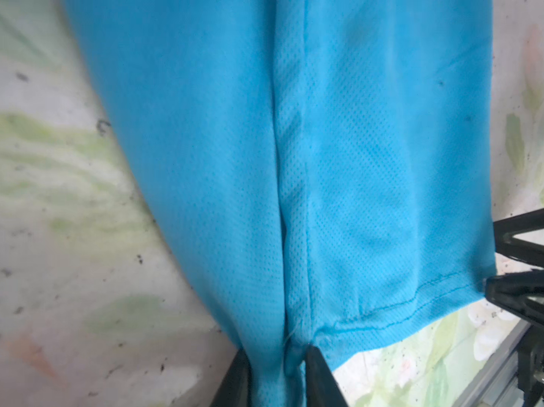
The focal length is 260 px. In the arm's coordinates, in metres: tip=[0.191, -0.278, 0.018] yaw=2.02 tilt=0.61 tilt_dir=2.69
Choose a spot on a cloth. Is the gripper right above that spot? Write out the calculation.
Cloth: at (314, 185)
Going straight down, the gripper lands at: (276, 366)
Gap right in the image ≈ 0.014 m
Gap up in the image ≈ 0.062 m
Image right, in the arm's axes = (cos(yaw), sin(yaw)) = (cos(2.02), sin(2.02)) = (-0.434, 0.901)
Image up, in the arm's axes = (-sin(yaw), cos(yaw)) = (-0.901, -0.434)
Move = gap right × image right + gap up × image up = 0.014 × (-0.434, 0.901) + 0.062 × (-0.901, -0.434) = (-0.062, -0.014) m
Goal = tip + move = (0.191, -0.278) + (-0.062, -0.014) = (0.129, -0.292) m
Distance to move = √((-0.062)² + (-0.014)²) = 0.064 m
Lined up (within 0.02 m)? 0.064 ≥ 0.02, so no
